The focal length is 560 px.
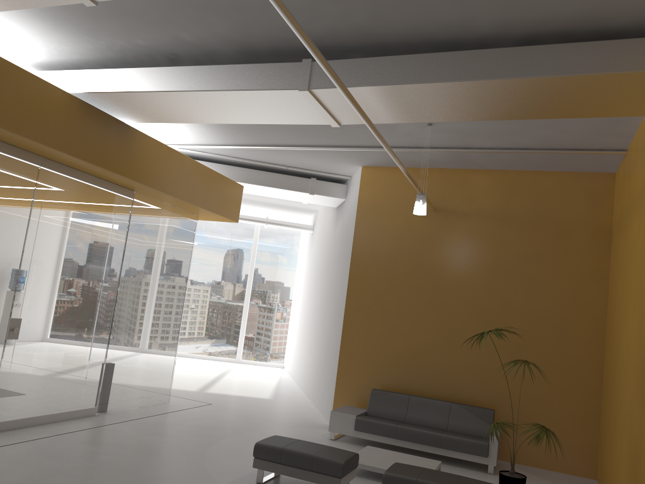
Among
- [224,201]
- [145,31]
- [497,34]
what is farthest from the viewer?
[224,201]

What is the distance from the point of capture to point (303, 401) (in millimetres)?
11479

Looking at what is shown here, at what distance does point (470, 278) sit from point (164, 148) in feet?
16.9

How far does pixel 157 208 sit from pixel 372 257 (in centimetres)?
365

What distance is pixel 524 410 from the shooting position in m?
8.39

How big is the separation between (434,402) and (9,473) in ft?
18.6

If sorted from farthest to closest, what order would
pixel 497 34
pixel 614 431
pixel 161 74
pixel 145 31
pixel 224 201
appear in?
1. pixel 224 201
2. pixel 614 431
3. pixel 161 74
4. pixel 145 31
5. pixel 497 34

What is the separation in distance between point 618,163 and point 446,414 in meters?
4.43

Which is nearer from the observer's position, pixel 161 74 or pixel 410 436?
pixel 161 74

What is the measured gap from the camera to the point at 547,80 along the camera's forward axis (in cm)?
483

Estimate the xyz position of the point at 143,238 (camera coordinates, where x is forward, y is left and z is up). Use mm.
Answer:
(8636, 2771, 54)

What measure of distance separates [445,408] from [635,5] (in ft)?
19.6

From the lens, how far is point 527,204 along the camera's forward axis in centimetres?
886

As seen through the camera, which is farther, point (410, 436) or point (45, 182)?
point (410, 436)

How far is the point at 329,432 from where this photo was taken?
8.86 m

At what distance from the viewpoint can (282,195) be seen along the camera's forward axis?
37.6 feet

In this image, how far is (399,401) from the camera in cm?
865

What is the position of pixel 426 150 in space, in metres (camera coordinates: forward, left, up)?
(8.43, -1.56, 1.38)

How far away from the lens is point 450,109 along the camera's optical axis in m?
5.68

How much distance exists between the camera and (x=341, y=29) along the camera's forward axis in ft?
17.3

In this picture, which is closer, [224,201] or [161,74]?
[161,74]

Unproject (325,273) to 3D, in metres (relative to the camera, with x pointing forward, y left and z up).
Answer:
(12.10, -0.08, -0.69)

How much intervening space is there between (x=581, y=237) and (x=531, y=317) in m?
1.44
